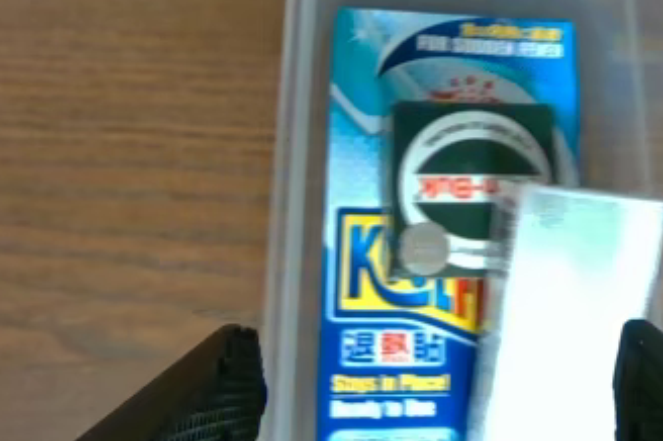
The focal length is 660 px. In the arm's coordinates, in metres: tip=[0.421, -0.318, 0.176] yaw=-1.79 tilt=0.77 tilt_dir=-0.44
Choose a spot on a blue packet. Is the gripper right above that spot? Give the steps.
Blue packet: at (356, 144)
Spot straight below the gripper: (337, 334)
Offset right in the picture ≈ 0.004 m
Offset up in the picture ≈ 0.069 m
Picture right, in the arm's axes = (cos(yaw), sin(yaw)) = (cos(-1.79), sin(-1.79)) = (-0.217, -0.976)
Picture up, in the arm's axes = (-sin(yaw), cos(yaw)) = (0.976, -0.217)
Move = offset right × picture right + offset up × picture up = 0.004 × (-0.217, -0.976) + 0.069 × (0.976, -0.217) = (0.066, -0.019) m
Goal = tip + move = (0.421, -0.318) + (0.066, -0.019) = (0.487, -0.337) m
Distance to move = √(0.066² + (-0.019)²) = 0.069 m
Lined up (within 0.02 m)? 0.069 ≥ 0.02, so no
